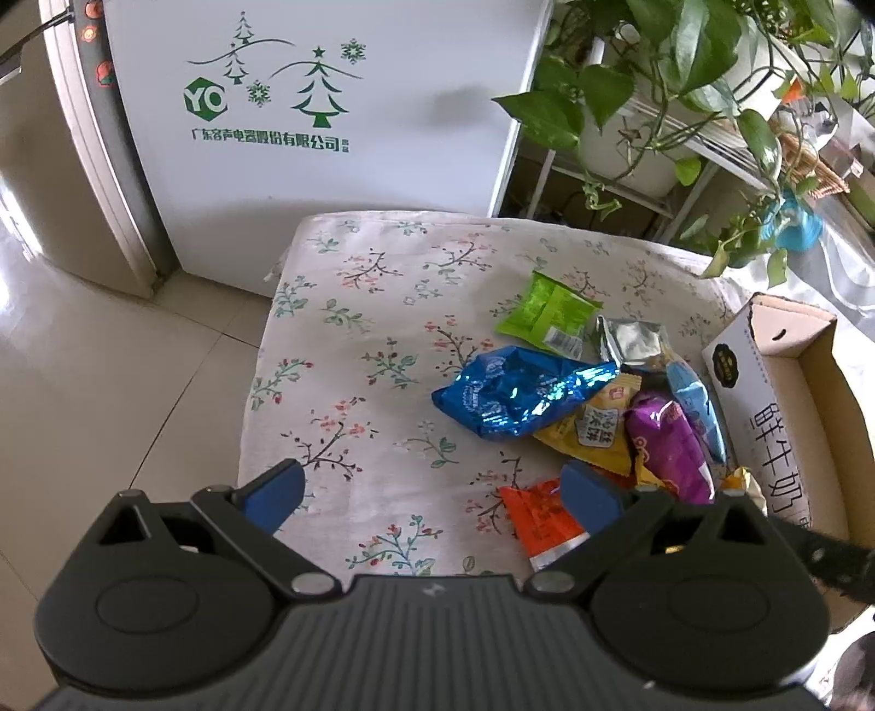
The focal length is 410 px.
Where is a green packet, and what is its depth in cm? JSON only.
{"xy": [551, 314], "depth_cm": 31.3}
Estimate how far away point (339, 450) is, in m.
0.246
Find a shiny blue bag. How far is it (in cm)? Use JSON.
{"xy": [512, 391], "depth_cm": 21.3}
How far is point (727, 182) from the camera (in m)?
0.401
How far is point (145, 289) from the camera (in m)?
0.591
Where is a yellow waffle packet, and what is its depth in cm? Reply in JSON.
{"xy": [590, 435], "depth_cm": 24.1}
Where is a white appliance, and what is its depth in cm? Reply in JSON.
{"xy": [268, 114], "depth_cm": 33.5}
